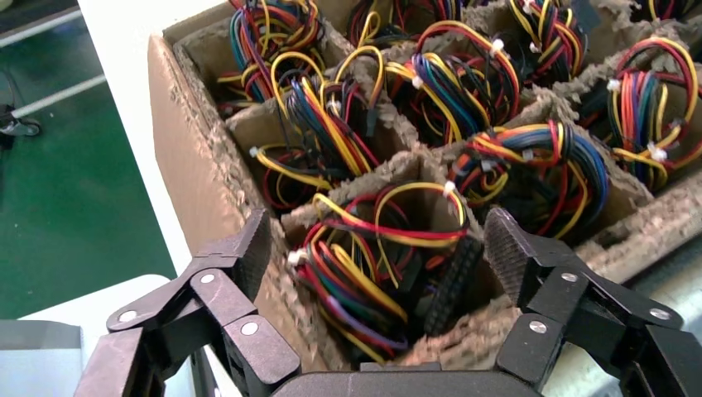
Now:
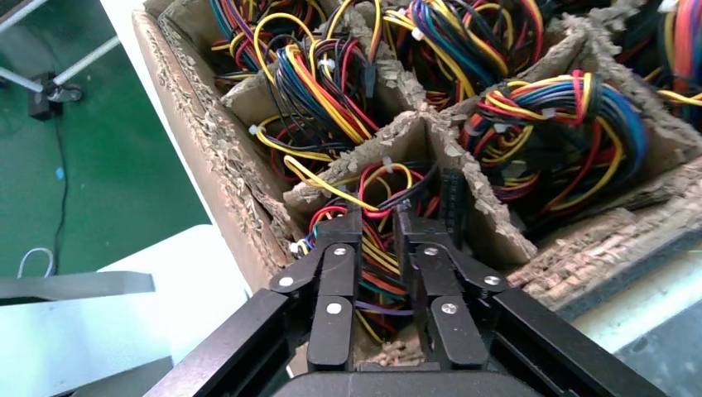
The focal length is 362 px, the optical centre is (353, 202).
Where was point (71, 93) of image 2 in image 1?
[28, 127]
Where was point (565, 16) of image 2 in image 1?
[534, 86]
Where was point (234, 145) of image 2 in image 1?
[235, 163]
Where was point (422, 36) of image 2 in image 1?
[421, 84]
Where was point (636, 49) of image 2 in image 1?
[589, 120]
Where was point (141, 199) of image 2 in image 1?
[83, 245]
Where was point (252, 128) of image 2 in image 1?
[253, 150]
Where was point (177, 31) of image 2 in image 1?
[190, 59]
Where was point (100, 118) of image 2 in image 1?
[54, 157]
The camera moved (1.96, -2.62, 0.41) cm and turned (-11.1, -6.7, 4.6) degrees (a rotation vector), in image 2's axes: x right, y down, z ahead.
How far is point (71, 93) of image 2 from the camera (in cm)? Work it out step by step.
In image 1: (28, 127)
Lens distortion: small
Corrected for the turn = (28, 127) rotated by (11.1, 6.7, -4.6) degrees = (76, 85)
Parallax in y = 85 - 93 = -8 px, too small to triangulate
Depth ≈ 150.7 cm
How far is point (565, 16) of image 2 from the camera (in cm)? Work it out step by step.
In image 1: (534, 86)
Lens distortion: small
Corrected for the turn = (534, 86) rotated by (11.1, 6.7, -4.6) degrees = (597, -29)
Parallax in y = -29 - 16 = -45 px
Pixels from centre = -29 - 202 = -231 px
Depth = (focal length × move down - pixels from centre × move ahead) / parallax = (362 × (-2.62) - (-231) × 0.41) / (-45) = (-948.44 - (-94.71)) / (-45) = -853.73 / (-45) = 19.0 cm
